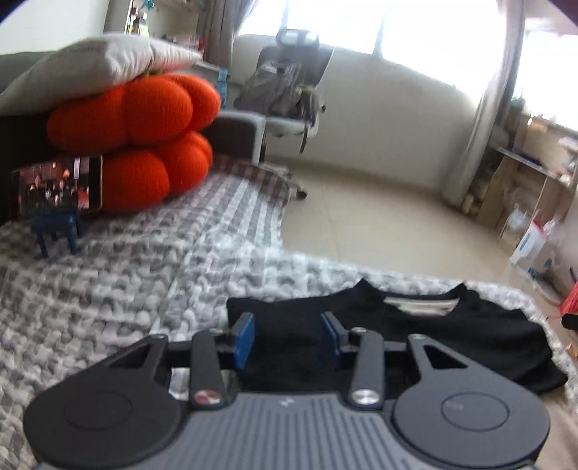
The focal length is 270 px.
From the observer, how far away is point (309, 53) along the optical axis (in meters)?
1.29

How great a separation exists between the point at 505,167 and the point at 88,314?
8.677 ft

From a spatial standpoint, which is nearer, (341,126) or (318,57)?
(318,57)

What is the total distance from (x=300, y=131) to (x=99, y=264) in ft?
4.24

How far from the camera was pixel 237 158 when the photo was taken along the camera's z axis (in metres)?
0.64

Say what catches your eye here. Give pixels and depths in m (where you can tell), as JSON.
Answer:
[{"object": "black T-shirt", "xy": [444, 330], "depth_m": 0.234}, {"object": "small blue stand", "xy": [55, 231]}, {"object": "white box", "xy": [533, 250]}, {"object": "grey backpack", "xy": [277, 90], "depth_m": 1.249}, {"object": "orange pumpkin-shaped cushion", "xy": [144, 134], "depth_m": 0.359}, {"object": "pale pillow", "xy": [97, 69], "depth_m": 0.236}]

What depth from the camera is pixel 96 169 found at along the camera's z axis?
0.28 metres

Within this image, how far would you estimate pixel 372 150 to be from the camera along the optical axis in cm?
203.6

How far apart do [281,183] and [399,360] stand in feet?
2.01

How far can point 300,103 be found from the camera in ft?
4.33

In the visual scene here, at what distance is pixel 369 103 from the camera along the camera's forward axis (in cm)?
183.3

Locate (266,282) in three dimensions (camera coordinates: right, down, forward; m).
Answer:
(-0.021, 0.028, 0.279)

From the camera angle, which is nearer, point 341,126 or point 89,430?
point 89,430

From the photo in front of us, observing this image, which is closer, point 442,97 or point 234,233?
point 234,233

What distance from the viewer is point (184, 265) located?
289mm

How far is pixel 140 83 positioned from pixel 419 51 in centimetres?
230.8

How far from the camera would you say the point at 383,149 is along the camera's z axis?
203.0cm

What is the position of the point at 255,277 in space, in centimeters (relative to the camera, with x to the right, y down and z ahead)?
(-3.2, 2.4, 28.2)
